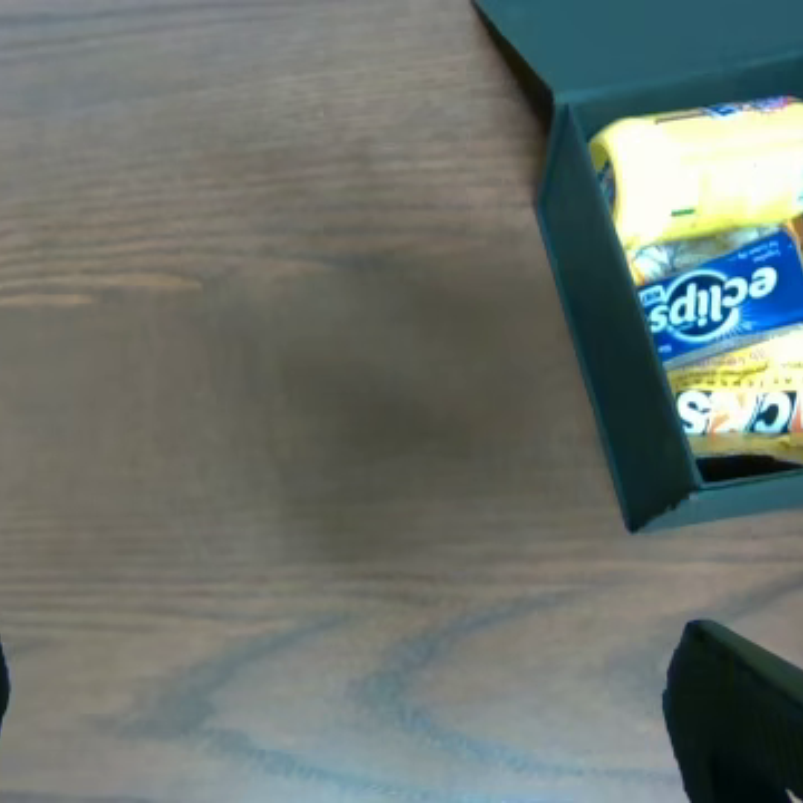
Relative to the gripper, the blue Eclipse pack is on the right.
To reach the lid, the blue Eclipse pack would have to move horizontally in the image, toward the left.
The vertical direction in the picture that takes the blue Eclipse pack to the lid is up.
